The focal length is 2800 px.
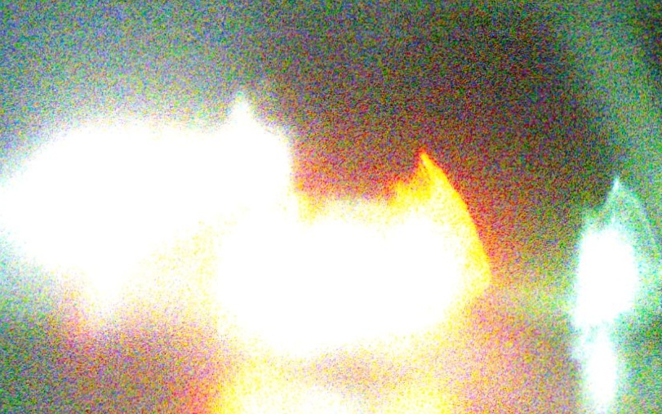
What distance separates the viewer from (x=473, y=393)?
21681mm

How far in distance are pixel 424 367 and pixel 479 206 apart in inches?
51.4

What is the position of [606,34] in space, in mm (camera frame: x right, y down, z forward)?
(4605, -2862, 47039)

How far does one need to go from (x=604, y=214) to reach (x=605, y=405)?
2455 millimetres

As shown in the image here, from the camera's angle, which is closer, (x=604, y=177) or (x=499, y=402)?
(x=499, y=402)

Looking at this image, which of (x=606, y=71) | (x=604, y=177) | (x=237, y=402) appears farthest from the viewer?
(x=606, y=71)

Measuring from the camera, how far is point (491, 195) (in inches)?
854

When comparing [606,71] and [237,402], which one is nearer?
[237,402]

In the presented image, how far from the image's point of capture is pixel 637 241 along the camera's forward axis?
36.3m

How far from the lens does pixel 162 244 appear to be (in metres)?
62.6

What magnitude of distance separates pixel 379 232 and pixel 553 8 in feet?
84.1

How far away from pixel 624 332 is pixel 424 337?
15.0 m

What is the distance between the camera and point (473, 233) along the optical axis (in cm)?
2162

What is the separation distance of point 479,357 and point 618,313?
14.9 meters

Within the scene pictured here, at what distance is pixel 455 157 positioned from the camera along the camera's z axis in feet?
70.9

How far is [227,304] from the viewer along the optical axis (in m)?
21.6

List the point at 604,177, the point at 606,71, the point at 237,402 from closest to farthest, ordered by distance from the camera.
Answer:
the point at 237,402, the point at 604,177, the point at 606,71

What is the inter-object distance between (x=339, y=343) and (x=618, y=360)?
49.7 ft

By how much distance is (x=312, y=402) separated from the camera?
21.5 meters

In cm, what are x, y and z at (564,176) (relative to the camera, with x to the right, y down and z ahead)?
(301, -38, 3633)

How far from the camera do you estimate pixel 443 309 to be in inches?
852

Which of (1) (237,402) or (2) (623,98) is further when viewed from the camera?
(2) (623,98)

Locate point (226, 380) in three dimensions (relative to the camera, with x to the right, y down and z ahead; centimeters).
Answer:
(-80, 133, 2153)
